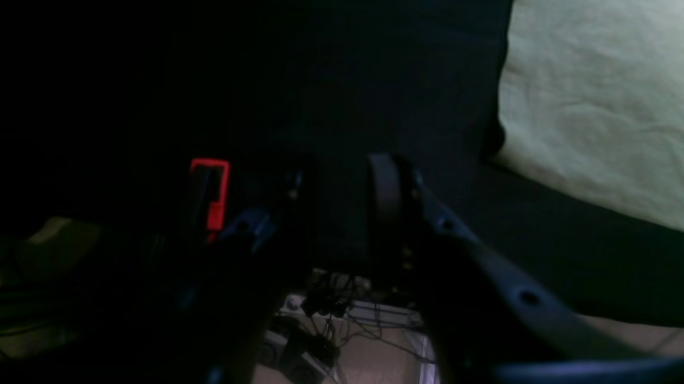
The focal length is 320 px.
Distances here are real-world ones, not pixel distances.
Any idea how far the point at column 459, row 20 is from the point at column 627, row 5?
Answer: About 20.1 cm, straight-line.
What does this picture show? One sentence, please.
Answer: It shows a gripper's view over a dark surface holding a pale cloth and a small red and black object, with cables on the floor below.
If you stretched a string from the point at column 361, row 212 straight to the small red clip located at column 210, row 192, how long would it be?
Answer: Looks like 11.3 cm.
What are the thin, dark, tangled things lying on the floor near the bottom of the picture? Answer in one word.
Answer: Cables
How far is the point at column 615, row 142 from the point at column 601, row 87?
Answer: Approximately 5.8 cm.
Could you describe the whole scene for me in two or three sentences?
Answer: A dark, dimly lit surface fills most of the view, with a pale piece of cloth at the upper right and a small red and black object at the left. The dark, blurry jaws of a gripper reach in from the bottom. Beyond the near edge of the surface, tangled cables and some equipment can be seen on a light floor.
